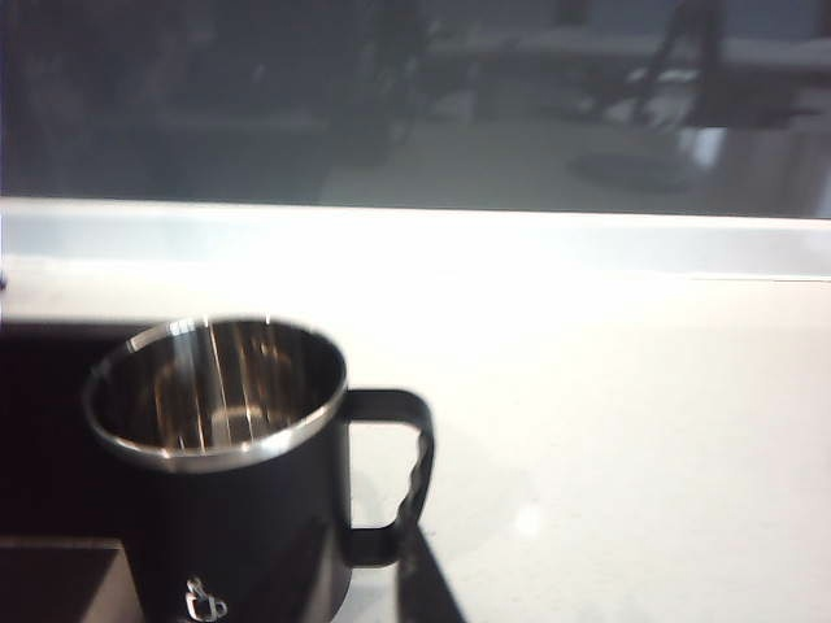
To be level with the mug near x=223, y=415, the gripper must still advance 11.4 centimetres.
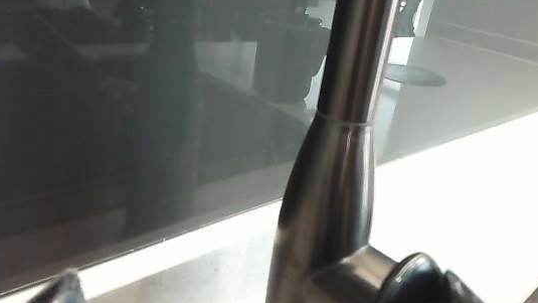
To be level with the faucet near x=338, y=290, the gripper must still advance 5.4 centimetres.
